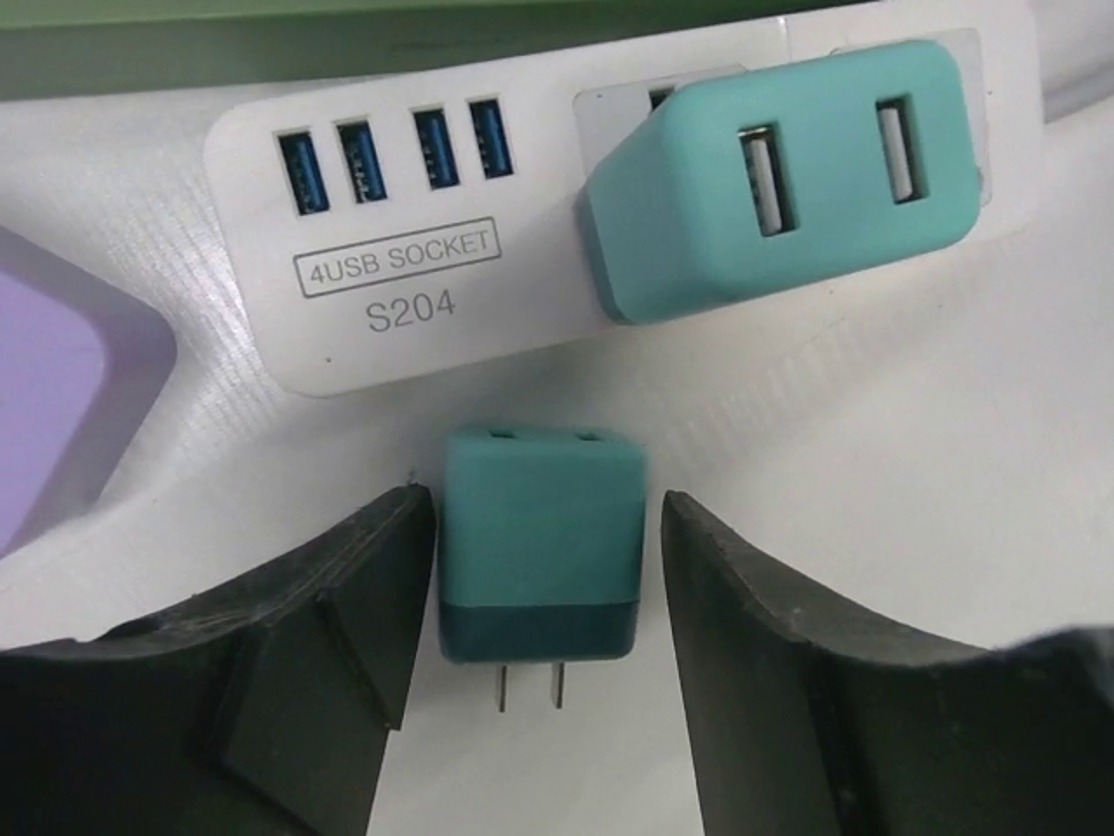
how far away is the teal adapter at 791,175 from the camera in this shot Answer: About 3.1 in.
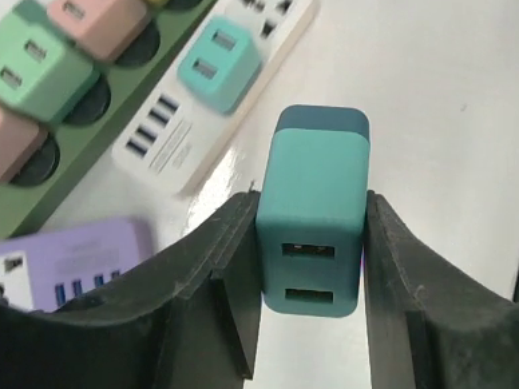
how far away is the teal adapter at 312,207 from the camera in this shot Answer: About 4.8 in.
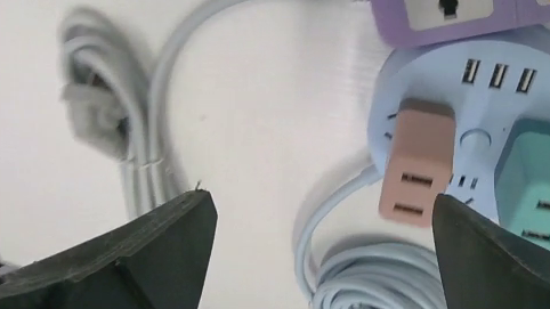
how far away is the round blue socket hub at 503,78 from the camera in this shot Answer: About 7.8 in.
